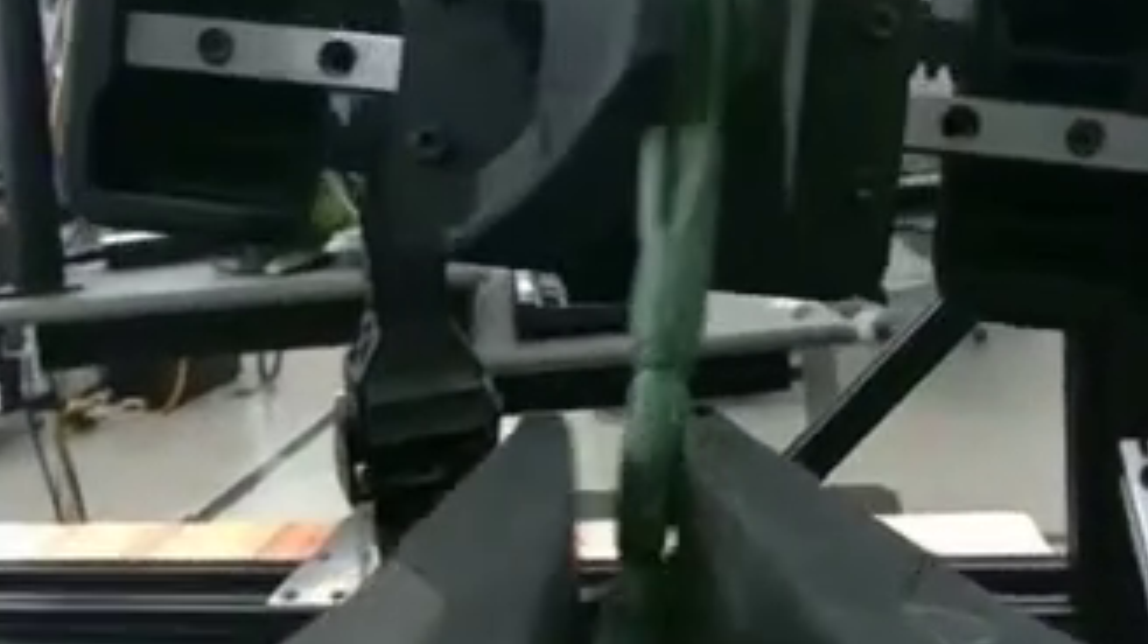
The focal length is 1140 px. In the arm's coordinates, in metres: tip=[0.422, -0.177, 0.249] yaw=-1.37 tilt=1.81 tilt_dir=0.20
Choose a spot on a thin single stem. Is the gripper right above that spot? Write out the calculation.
Thin single stem: pixel (659, 379)
Going straight down, the gripper lands at: (626, 459)
Error right in the picture: about 0.003 m
Error up in the picture: about -0.007 m, after correcting for the viewing angle (in raw pixels, the point is above the landing spot)
Picture right, in the arm's axes = (cos(yaw), sin(yaw)) = (cos(-1.37), sin(-1.37)) = (0.199, -0.980)
Picture up, in the arm's axes = (-sin(yaw), cos(yaw)) = (0.980, 0.199)
Move = error right * picture right + error up * picture up = 0.003 * (0.199, -0.980) + (-0.007) * (0.980, 0.199) = (-0.006, -0.004) m
New position = tip + move = (0.422, -0.177) + (-0.006, -0.004) = (0.416, -0.181) m
Length of the move = sqrt((-0.006)^2 + (-0.004)^2) = 0.007 m
Lined up (within 0.02 m)? 0.007 < 0.02, so yes
